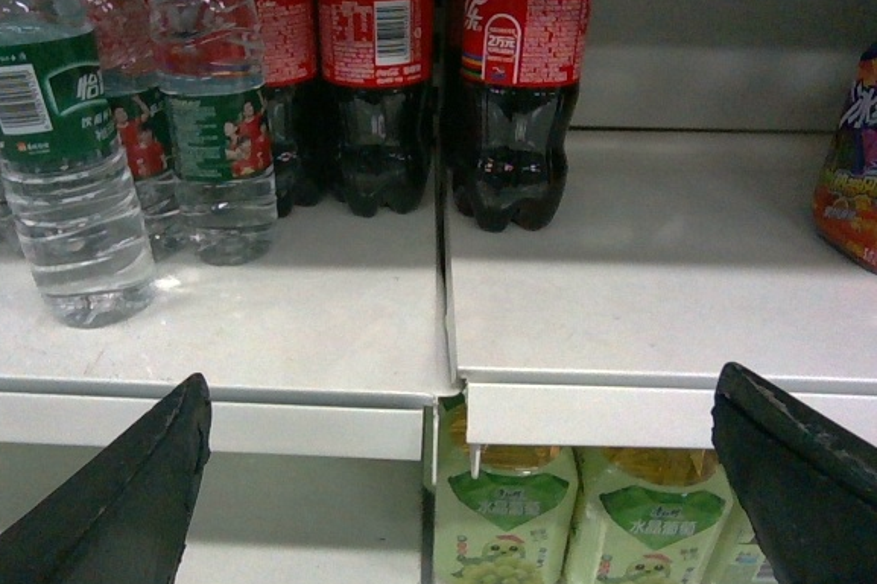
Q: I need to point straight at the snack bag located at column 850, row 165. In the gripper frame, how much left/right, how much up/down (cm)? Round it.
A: To line the gripper up with the snack bag located at column 850, row 165 in its own frame, it should move 27 cm to the right and 7 cm down.
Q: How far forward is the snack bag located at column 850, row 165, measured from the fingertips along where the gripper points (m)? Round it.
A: The forward offset of the snack bag located at column 850, row 165 from the gripper's fingertips along the gripper's axis is 0.29 m.
